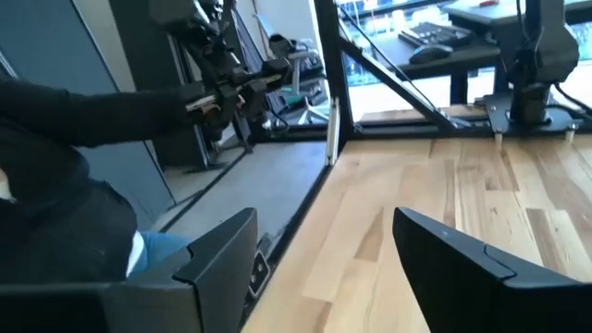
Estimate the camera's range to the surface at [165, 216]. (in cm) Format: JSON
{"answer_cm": 214.0}
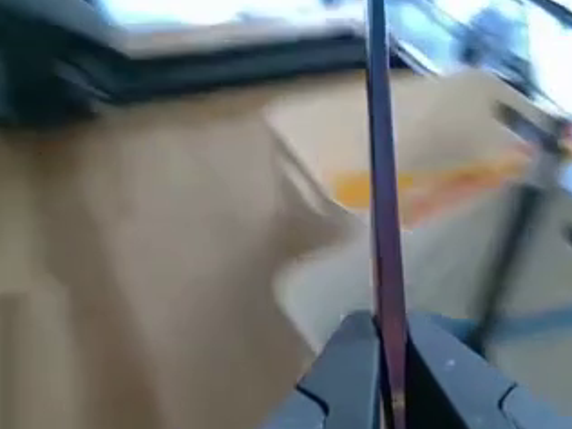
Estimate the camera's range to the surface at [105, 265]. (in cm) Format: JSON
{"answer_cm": 42.8}
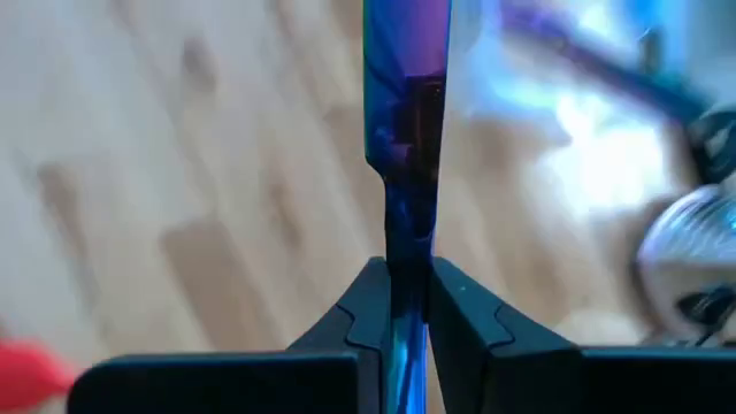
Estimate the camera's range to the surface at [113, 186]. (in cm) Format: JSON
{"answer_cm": 23.4}
